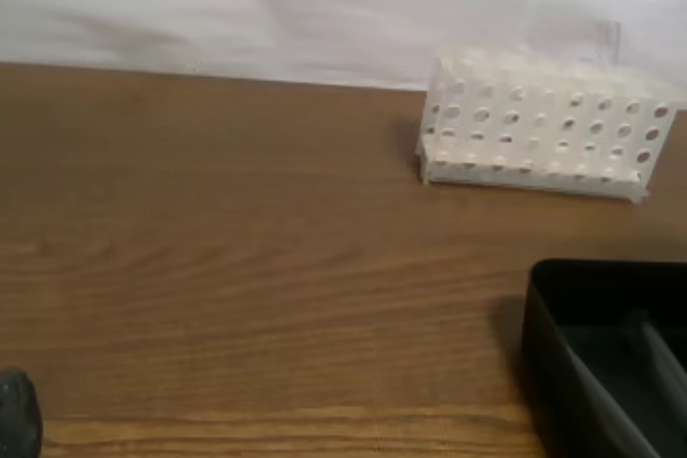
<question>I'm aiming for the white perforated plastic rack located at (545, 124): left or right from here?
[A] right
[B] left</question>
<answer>[A] right</answer>
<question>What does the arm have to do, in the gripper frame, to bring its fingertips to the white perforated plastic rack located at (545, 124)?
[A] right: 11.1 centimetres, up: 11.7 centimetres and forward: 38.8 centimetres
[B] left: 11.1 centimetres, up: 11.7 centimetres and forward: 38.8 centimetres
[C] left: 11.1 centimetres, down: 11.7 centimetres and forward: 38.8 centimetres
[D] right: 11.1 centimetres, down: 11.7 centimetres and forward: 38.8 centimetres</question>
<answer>[D] right: 11.1 centimetres, down: 11.7 centimetres and forward: 38.8 centimetres</answer>
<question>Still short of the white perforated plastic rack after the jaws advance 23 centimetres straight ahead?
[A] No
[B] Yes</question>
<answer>[B] Yes</answer>
